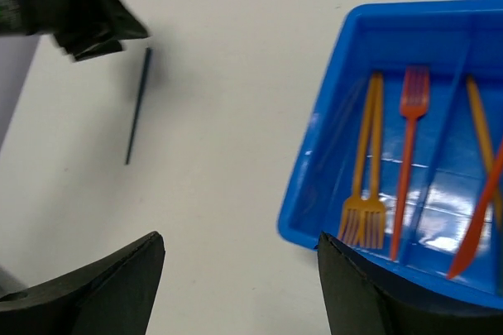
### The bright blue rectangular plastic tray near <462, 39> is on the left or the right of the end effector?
right

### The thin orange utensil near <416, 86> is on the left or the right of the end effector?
right

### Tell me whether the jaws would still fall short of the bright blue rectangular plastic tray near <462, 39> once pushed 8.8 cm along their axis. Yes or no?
yes

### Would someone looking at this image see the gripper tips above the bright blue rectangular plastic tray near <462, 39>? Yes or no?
no

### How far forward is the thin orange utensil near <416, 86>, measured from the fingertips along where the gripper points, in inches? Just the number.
7.5

